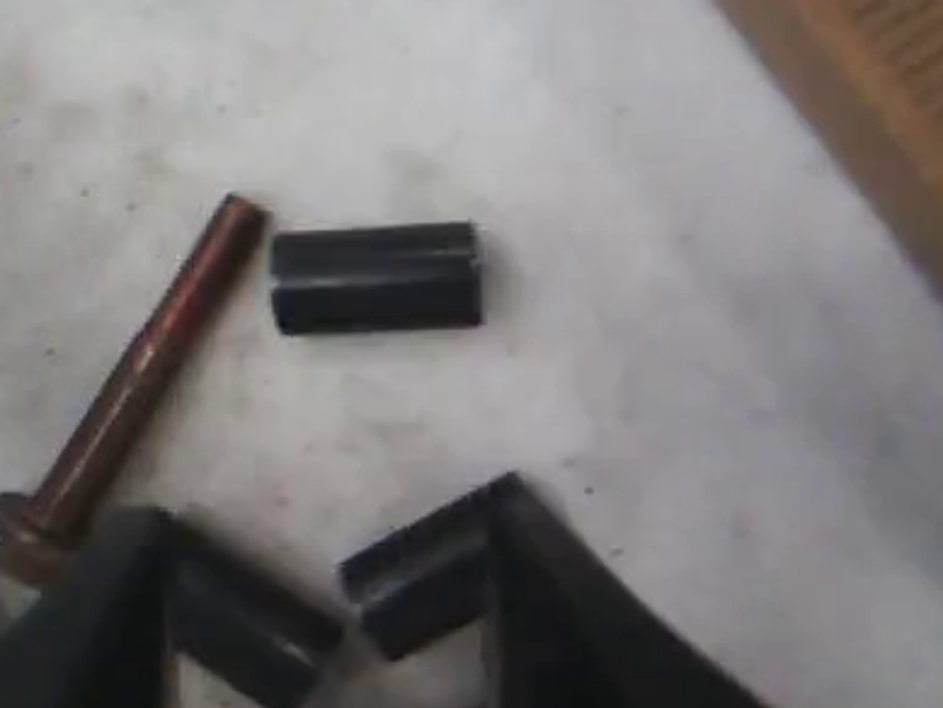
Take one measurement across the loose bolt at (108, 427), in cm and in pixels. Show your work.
True span ~ 7.4 cm
Opposite edges: (1, 569), (270, 214)
Span in the image = sqrt((270 - 1)**2 + (569 - 214)**2) = 445 px
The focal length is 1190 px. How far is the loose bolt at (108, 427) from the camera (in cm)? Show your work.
Distance = focal length * true span / span in the image = 1190 * 7.4 / 445 = 19.8 cm
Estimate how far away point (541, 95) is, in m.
0.204
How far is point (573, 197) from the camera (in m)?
0.203
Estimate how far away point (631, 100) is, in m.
0.202
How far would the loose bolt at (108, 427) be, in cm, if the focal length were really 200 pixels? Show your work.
Distance = focal length * true span / span in the image = 200 * 7.4 / 445 = 3.3 cm
